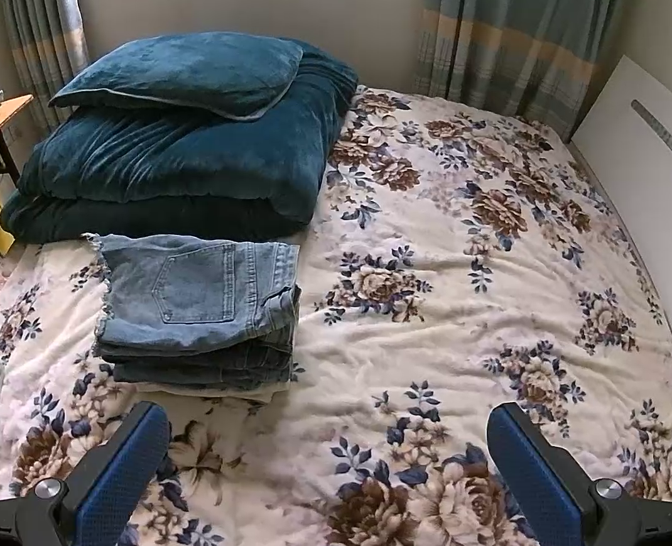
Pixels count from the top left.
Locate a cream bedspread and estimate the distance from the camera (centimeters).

(392, 320), 82.4cm

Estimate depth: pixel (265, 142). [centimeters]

88.8

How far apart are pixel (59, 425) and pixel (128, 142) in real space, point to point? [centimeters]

70.4

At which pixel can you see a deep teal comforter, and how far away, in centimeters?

(178, 168), 82.9cm

